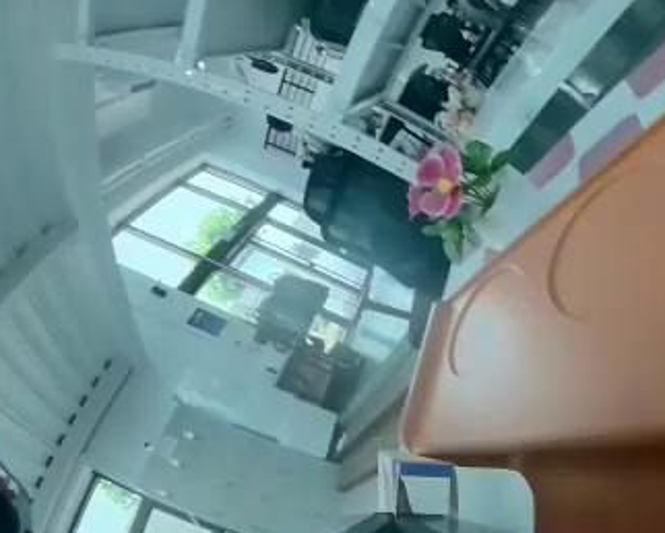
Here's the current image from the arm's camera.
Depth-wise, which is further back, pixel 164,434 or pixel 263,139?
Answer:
Pixel 263,139
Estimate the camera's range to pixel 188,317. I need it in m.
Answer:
3.86 m
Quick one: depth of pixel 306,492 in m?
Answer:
2.42 m
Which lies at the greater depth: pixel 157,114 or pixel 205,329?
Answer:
Pixel 157,114
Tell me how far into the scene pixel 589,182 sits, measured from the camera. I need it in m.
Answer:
0.14 m
